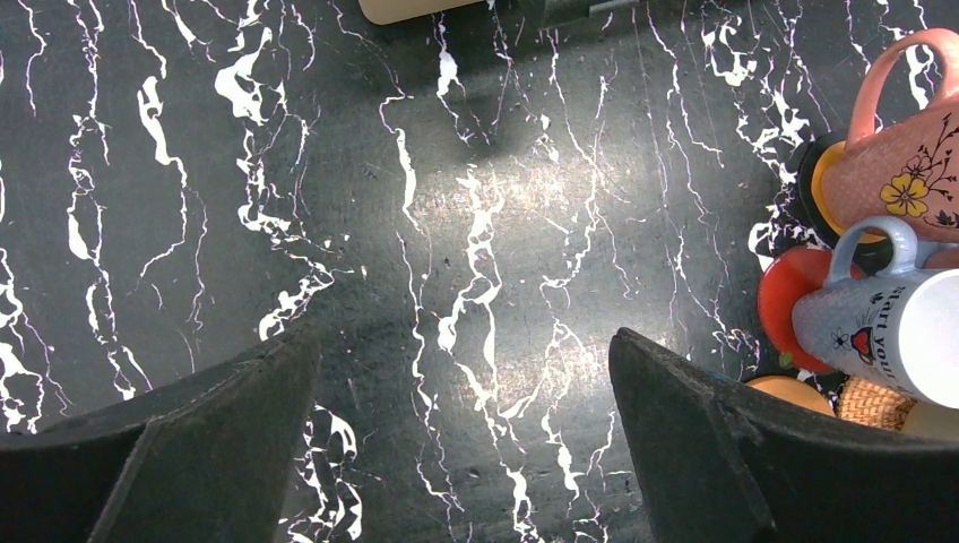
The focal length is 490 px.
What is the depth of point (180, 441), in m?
0.08
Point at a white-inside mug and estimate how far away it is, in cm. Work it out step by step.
Location: (873, 322)
Opposite edges: (868, 378), (916, 242)
Size in the image = sqrt((916 - 868)^2 + (378 - 242)^2) = 144 px
Physical size: about 7.5 cm
Distance = focal length * physical size / size in the image = 490 * 7.5 / 144 = 25.5 cm
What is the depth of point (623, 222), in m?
0.32
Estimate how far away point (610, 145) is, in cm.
31.3
